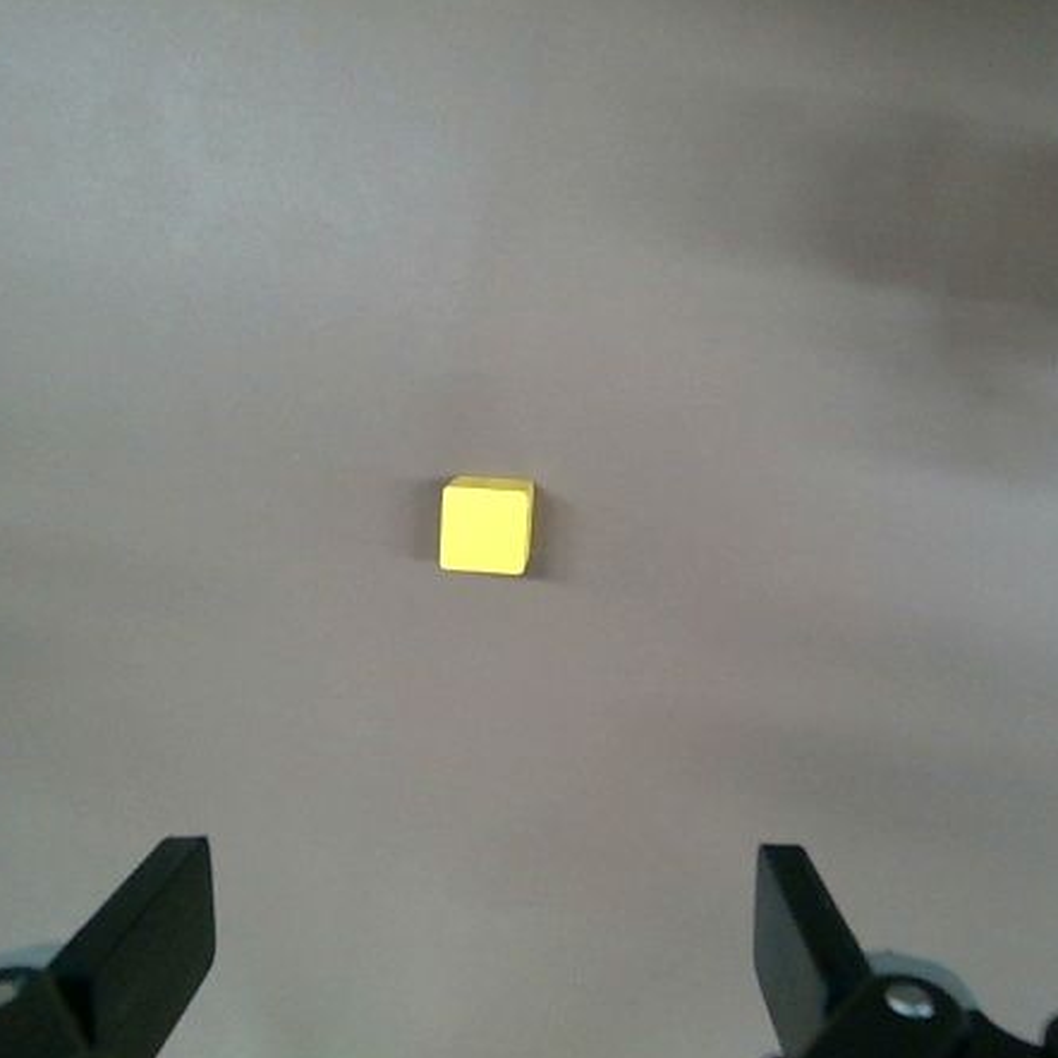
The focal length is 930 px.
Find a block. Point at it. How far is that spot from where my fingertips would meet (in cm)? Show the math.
Where the fingertips would meet: at (493, 867), depth ≈ 16.4 cm
Block: at (489, 530), depth ≈ 53.7 cm
Ahead = object depth − fingertip depth = 53.7 − 16.4 = 37.3 cm
Right of the fingertips ≈ -2.7 cm
Down from the fingertips ≈ -6.0 cm
Distance = √(ahead² + right² + down²) = √(37.3² + (-2.7)² + (-6.0)²) = 37.9 cm
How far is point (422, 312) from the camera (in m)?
0.567
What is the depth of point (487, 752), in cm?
62.0
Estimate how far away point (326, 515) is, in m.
0.594
